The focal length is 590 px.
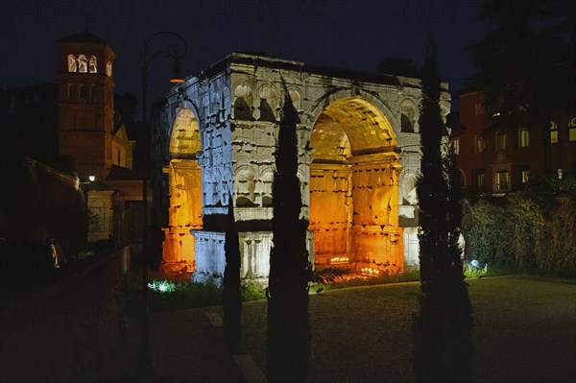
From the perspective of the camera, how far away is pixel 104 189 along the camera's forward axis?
36812mm

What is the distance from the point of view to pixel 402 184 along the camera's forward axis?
59.3 feet

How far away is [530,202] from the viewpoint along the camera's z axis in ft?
61.1

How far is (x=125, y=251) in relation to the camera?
19359mm

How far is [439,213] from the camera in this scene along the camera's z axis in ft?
21.3

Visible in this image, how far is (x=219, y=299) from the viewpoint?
13.9 meters

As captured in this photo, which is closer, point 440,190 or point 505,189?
point 440,190

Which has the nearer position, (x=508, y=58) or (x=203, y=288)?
(x=203, y=288)

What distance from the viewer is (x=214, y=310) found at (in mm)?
12867

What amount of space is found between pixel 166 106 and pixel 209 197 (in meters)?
5.10

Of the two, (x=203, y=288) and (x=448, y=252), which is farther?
(x=203, y=288)

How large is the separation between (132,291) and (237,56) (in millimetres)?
6582

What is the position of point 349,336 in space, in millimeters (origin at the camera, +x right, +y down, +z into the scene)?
(1079, 2525, 10211)

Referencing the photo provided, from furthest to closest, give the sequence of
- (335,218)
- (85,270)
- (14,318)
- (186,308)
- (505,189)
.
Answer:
1. (505,189)
2. (335,218)
3. (186,308)
4. (85,270)
5. (14,318)

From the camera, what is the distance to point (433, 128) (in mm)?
6578

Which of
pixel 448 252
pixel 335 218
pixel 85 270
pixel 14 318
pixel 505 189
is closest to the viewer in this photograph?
pixel 14 318

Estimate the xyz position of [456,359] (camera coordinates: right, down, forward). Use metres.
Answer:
(1.75, 1.74, 6.09)

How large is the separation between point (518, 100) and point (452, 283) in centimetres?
2110

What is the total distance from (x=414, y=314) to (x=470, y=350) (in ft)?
2.23

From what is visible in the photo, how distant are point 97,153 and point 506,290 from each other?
3487cm

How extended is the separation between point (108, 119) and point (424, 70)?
3991 centimetres

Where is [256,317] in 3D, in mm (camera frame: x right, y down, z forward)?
(-638, 2570, 11977)

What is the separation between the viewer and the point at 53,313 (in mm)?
5898
